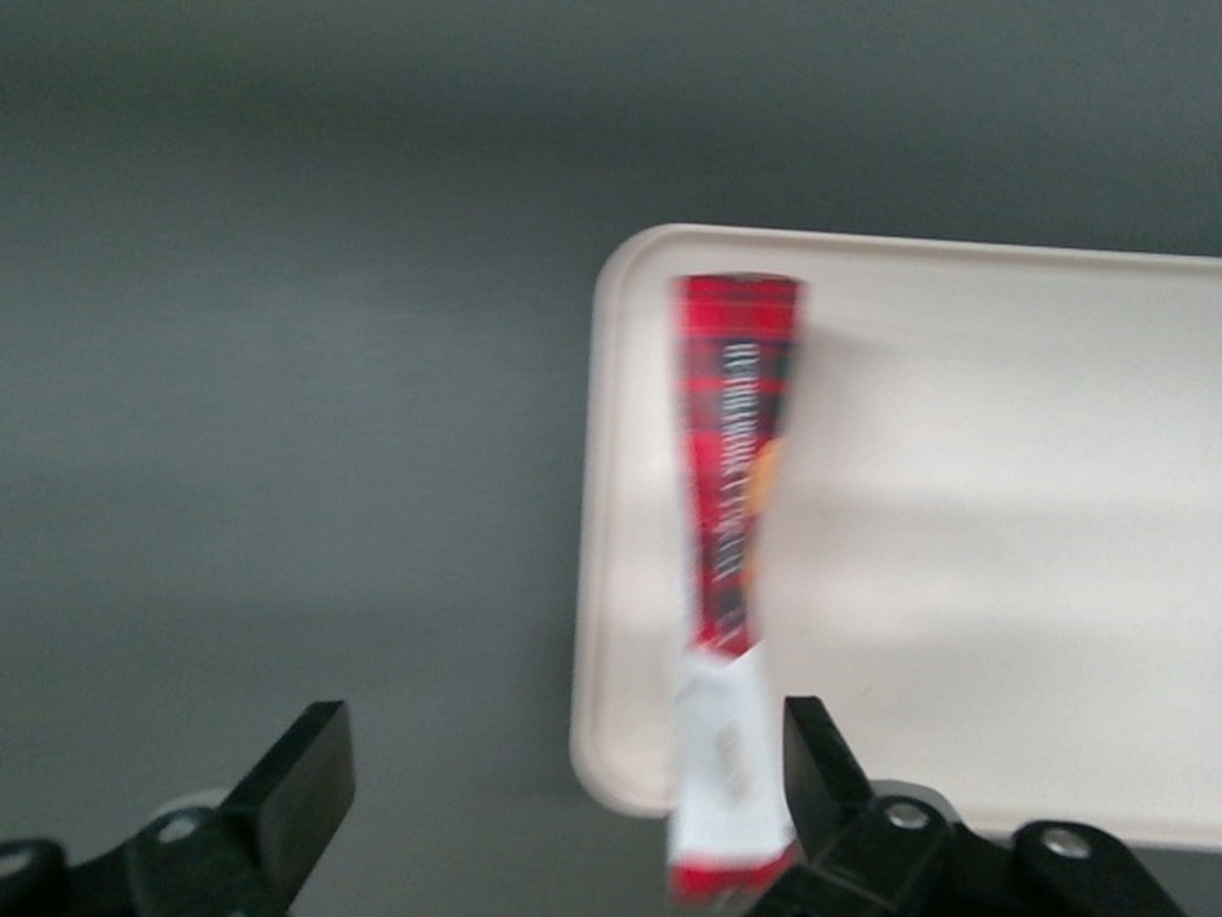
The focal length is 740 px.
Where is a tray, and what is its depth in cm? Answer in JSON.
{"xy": [990, 543], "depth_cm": 34.7}
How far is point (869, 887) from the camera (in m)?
0.084
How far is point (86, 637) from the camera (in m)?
0.353
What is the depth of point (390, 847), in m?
0.362
